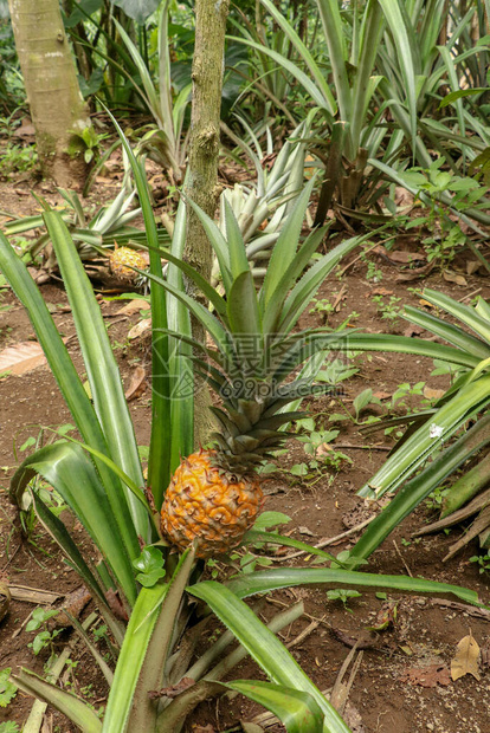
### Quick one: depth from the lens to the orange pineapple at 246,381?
Approximately 90.5 cm.

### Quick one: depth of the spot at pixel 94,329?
Approximately 103.9 cm.

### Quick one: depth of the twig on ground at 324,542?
Approximately 119.2 cm.

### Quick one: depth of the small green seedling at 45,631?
Approximately 106.5 cm.

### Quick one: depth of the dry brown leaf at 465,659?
Approximately 104.7 cm.

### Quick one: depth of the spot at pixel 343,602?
Approximately 112.2 cm.

